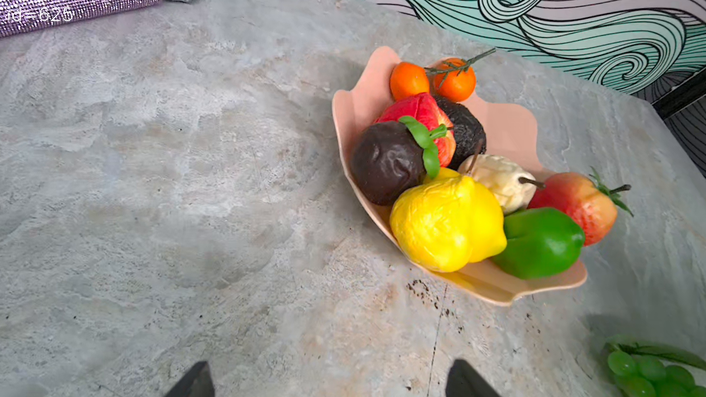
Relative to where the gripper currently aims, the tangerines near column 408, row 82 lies 7.8 cm to the right and 3.1 cm up.
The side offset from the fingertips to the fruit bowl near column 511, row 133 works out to 20.4 cm to the right.
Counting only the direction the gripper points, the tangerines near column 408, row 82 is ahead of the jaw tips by 25.5 cm.
